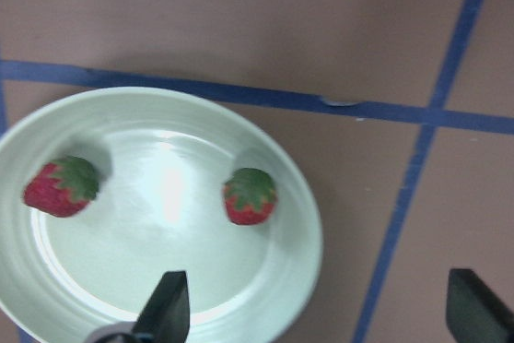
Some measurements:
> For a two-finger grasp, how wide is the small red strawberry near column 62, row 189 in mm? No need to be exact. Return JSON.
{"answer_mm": 28}
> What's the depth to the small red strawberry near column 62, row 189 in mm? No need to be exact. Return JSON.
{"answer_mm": 217}
